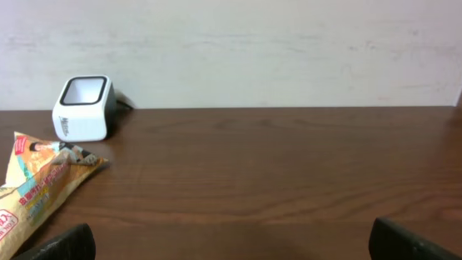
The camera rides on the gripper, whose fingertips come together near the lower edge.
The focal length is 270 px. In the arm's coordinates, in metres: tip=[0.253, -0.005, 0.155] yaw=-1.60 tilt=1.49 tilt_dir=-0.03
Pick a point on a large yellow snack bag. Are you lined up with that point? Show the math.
Large yellow snack bag: pixel (51, 166)
Spot straight below the gripper: below the picture
Offset right in the picture ≈ -0.221 m
Offset up in the picture ≈ 0.210 m
Picture right, in the arm's axes = (cos(yaw), sin(yaw)) = (cos(-1.60), sin(-1.60)) = (-0.029, -1.000)
Picture up, in the arm's axes = (-sin(yaw), cos(yaw)) = (1.000, -0.029)
Move = offset right * picture right + offset up * picture up = -0.221 * (-0.029, -1.000) + 0.210 * (1.000, -0.029) = (0.216, 0.215) m
Target = tip + move = (0.253, -0.005) + (0.216, 0.215) = (0.469, 0.210) m
Length of the move = sqrt(0.216^2 + 0.215^2) = 0.305 m
Lined up (within 0.02 m)? 0.305 >= 0.02, so no
